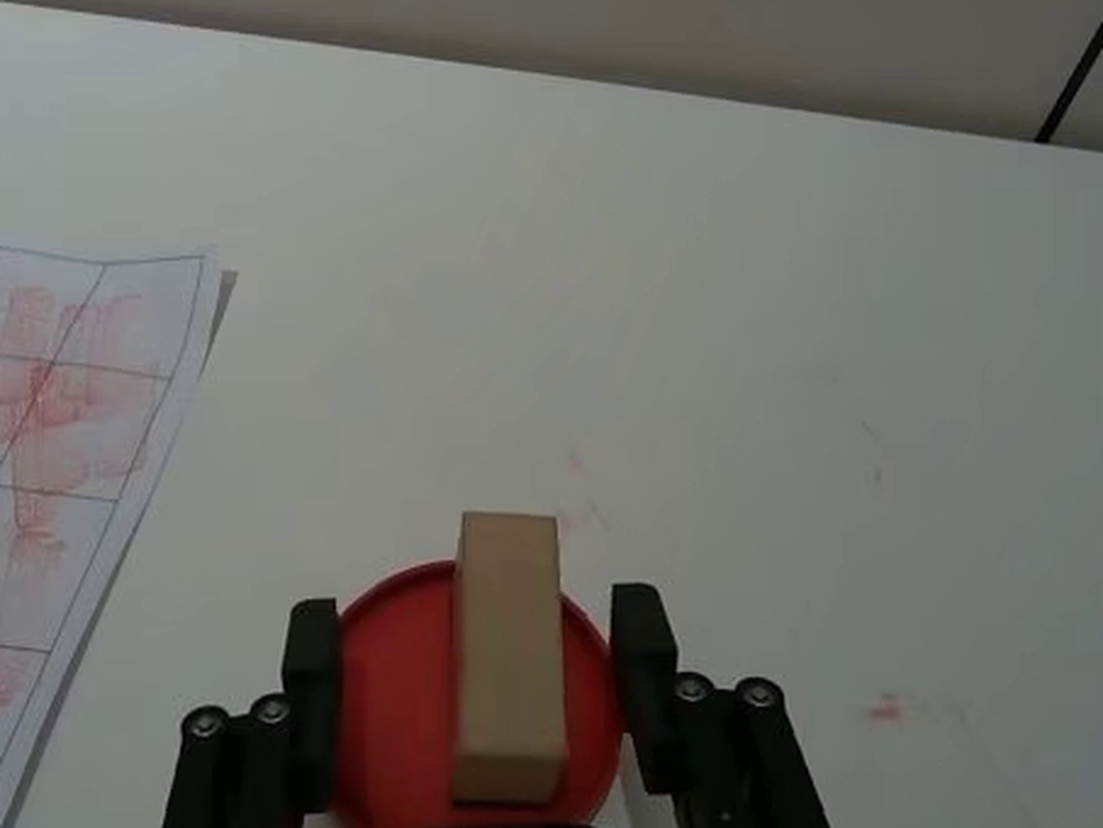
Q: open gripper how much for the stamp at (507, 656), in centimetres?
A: 1.7 centimeters
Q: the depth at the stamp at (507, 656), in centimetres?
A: 15.9 centimeters
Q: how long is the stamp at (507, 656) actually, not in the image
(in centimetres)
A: 4.7 centimeters
